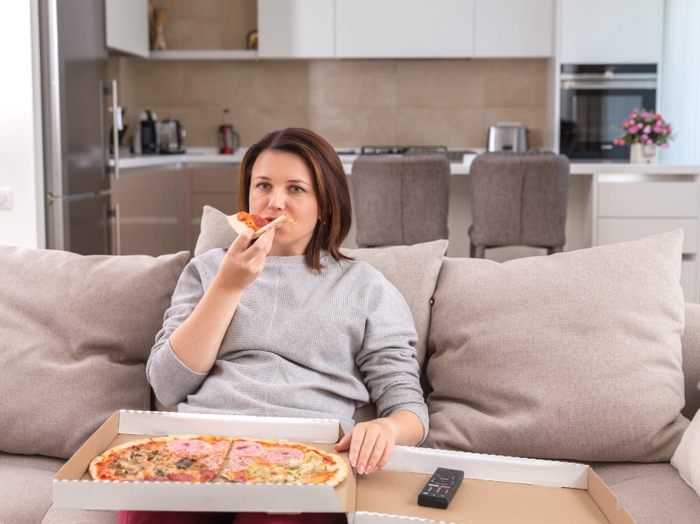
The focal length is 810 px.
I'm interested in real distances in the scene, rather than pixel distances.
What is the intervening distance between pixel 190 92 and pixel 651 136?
123 inches

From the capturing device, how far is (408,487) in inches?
47.1

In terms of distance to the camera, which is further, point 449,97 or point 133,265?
point 449,97

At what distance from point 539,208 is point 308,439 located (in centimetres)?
285

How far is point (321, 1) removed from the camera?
5.17 m

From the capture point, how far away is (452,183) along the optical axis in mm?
4650

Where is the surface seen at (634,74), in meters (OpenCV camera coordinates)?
(1.73, -1.15, 4.95)

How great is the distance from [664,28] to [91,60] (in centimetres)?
336

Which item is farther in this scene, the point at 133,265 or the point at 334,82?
the point at 334,82

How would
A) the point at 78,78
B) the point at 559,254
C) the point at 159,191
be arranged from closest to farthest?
the point at 559,254
the point at 78,78
the point at 159,191

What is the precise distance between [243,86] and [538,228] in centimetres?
270

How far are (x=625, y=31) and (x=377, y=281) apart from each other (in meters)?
3.98

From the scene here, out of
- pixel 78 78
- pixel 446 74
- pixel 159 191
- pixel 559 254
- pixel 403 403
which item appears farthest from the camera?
pixel 446 74

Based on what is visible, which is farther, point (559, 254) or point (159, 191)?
point (159, 191)

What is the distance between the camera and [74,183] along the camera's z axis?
141 inches

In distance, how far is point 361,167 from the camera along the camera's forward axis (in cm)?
384

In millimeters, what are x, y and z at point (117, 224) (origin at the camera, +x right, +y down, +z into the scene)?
(-1155, -187, 4025)

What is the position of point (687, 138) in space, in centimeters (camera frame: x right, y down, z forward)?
(189, -69, 456)

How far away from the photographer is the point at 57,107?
343 centimetres

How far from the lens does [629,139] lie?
14.8ft

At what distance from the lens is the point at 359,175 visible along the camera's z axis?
3.86 m

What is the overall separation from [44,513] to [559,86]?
4324 millimetres

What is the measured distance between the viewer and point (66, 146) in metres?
3.50
